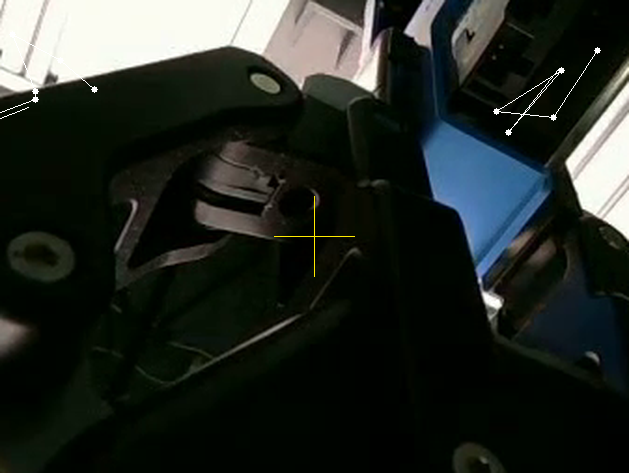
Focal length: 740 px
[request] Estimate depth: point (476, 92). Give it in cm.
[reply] Estimated at 13.0 cm.
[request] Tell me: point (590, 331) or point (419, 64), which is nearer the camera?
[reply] Going with point (590, 331).
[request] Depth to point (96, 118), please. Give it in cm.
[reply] I'd say 8.9 cm.
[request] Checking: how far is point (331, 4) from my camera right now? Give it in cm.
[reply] Maybe 43.2 cm.
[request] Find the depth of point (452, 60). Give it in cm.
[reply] Estimated at 14.0 cm.
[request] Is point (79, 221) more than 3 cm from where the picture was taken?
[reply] Yes
